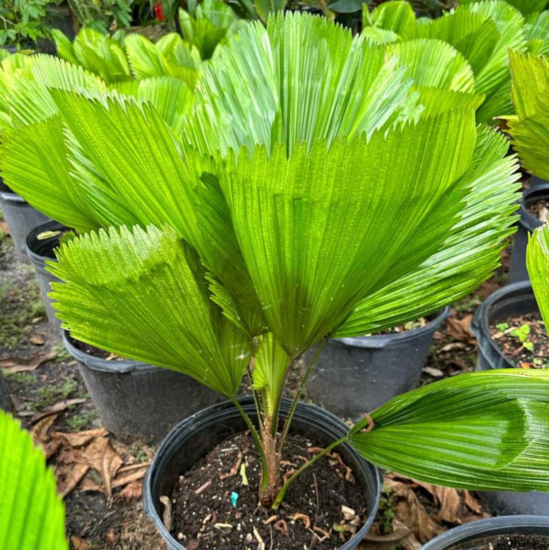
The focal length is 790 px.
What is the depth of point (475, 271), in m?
0.869
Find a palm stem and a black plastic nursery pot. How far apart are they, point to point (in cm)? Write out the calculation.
Palm stem: at (299, 393), depth ≈ 94.5 cm
Black plastic nursery pot: at (138, 394), depth ≈ 129.5 cm
Difference in the image plane ≈ 25.9 cm
Depth difference = 129.5 − 94.5 = 35.0 cm
Total distance = √(difference in the image plane² + depth difference²) = √(25.9² + 35.0²) = 43.5 cm
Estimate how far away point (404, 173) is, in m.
0.721
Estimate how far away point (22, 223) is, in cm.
173.8
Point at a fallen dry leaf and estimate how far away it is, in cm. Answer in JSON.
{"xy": [103, 461], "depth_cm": 131.7}
